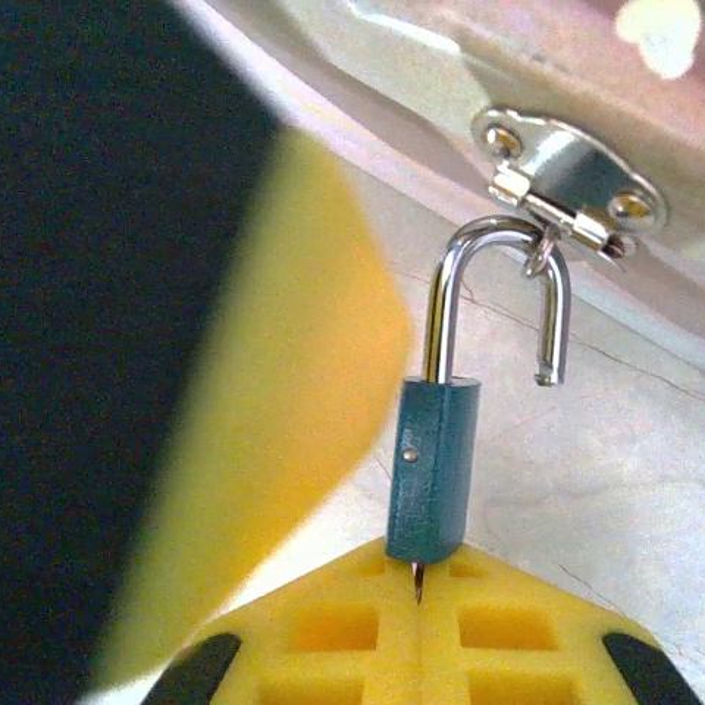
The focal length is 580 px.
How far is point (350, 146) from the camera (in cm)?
13.1
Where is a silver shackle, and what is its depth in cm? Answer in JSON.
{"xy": [507, 231], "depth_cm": 8.5}
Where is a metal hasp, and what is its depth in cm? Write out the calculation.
Position in the image: (558, 175)
Edges: (473, 120), (648, 234)
Apparent span = √((648 − 473)² + (234 − 120)²) = 209 px
True span ≈ 2.7 cm
Distance = focal length × true span ÷ apparent span = 580 × 2.7 ÷ 209 = 7.5 cm
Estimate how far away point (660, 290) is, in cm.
9.4
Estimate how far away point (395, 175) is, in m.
0.132
